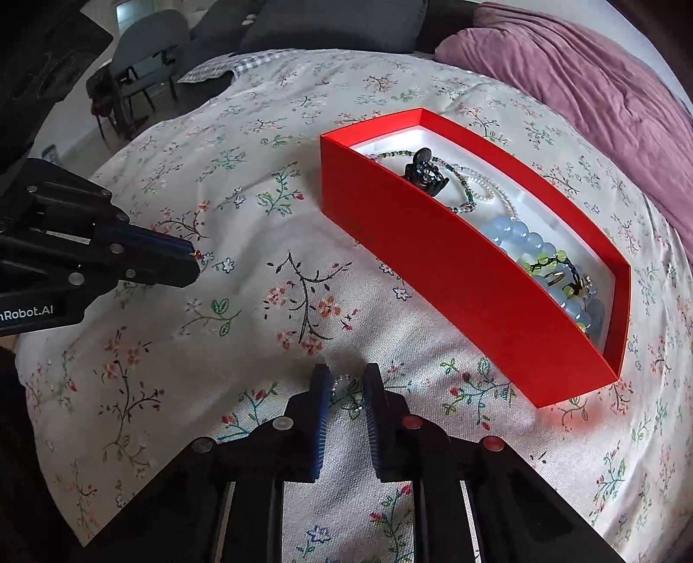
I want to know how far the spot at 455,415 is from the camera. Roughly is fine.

11 centimetres

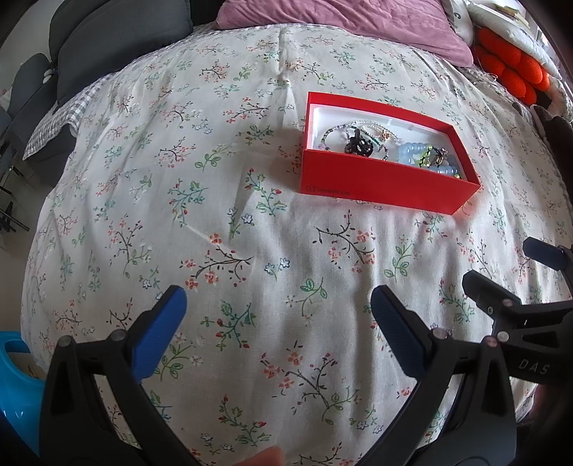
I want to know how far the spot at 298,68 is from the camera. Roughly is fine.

29 centimetres

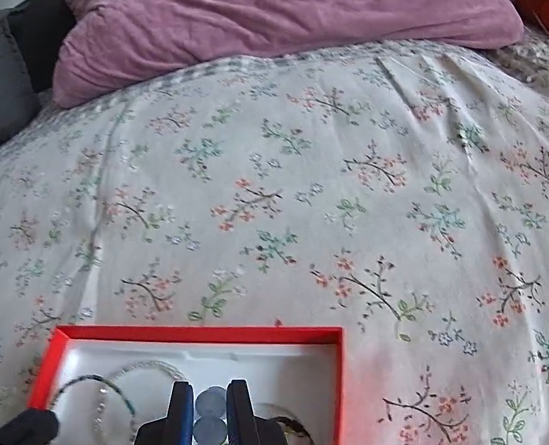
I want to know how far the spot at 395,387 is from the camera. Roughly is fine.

19 centimetres

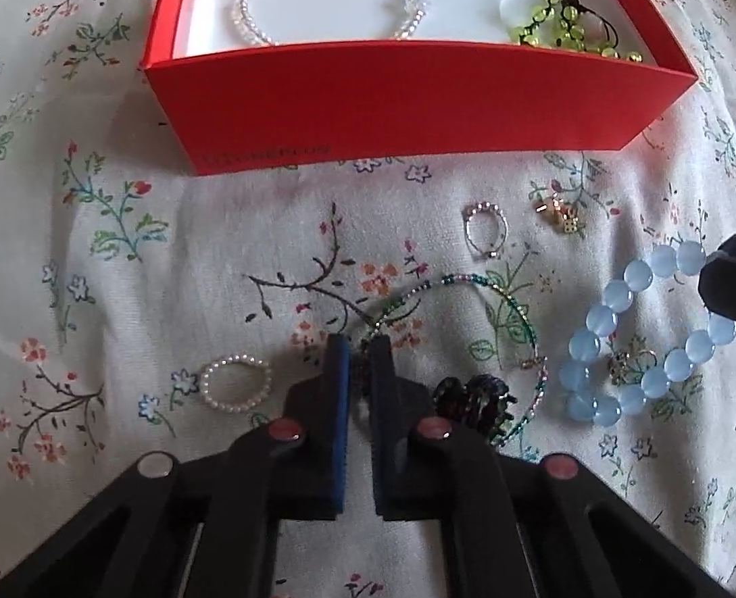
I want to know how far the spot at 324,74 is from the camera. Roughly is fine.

9 centimetres

